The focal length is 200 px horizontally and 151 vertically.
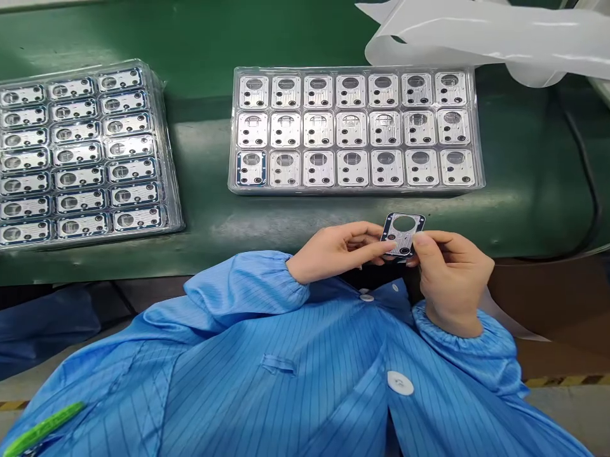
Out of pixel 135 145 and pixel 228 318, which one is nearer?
pixel 228 318

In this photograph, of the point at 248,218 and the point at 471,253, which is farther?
the point at 248,218

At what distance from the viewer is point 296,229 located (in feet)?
0.92

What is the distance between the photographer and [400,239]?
0.743 ft

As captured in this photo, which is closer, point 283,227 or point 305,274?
point 305,274

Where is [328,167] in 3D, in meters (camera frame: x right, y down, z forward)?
(0.031, -0.106, 0.268)

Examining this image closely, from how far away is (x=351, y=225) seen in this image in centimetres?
21.9

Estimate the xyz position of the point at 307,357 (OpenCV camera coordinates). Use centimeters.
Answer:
(0.2, 14.2, 16.6)

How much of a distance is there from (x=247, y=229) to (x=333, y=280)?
0.18m

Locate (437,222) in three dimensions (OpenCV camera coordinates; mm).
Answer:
(180, -11, 284)

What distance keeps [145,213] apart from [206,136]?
16.7 cm

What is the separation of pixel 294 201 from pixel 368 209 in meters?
0.10

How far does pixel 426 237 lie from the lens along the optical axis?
8.48 inches

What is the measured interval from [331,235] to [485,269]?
0.15 metres

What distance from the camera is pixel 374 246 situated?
0.700 feet

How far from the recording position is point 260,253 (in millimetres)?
242

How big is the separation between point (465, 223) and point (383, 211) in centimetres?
11.2

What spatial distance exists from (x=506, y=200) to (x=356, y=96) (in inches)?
11.04

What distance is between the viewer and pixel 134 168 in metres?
0.26

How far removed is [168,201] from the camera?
0.850ft

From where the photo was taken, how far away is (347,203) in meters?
0.28
